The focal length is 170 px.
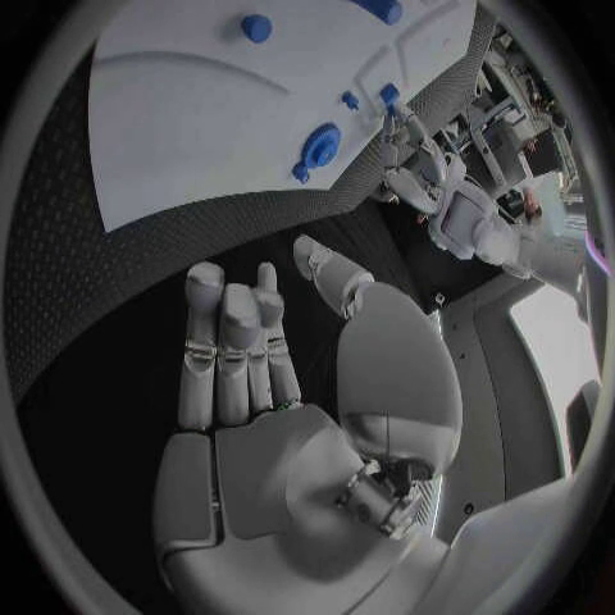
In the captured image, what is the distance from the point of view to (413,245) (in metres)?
3.903

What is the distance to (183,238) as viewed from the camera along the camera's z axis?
0.172 m

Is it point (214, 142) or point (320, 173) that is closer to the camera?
point (214, 142)

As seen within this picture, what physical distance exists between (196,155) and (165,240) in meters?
0.089

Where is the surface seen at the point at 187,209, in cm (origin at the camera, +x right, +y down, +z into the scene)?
(-11.8, -8.0, 14.4)

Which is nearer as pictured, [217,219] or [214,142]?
[214,142]

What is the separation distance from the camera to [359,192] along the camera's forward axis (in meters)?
0.573

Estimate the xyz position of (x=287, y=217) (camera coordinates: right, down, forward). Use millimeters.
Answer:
(-32, -154, 352)

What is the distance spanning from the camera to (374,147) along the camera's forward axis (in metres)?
0.311

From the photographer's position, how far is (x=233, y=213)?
21.0cm

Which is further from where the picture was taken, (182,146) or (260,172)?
(260,172)

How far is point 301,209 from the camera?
373 mm

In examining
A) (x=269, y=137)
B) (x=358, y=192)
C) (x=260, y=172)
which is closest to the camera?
(x=269, y=137)

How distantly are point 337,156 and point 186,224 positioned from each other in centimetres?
25.5

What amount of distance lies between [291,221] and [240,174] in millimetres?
235

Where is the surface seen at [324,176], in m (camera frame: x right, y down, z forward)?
(0.043, -0.200, 0.294)

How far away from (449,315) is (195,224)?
17.454ft

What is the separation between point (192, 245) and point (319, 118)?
20.1 centimetres

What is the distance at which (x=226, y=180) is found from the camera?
15.0cm

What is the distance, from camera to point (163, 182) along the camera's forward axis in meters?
0.097

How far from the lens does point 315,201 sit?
388 mm

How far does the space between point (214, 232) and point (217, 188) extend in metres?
0.071

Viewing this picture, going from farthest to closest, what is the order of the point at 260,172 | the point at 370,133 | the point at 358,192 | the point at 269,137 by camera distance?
the point at 358,192, the point at 370,133, the point at 260,172, the point at 269,137
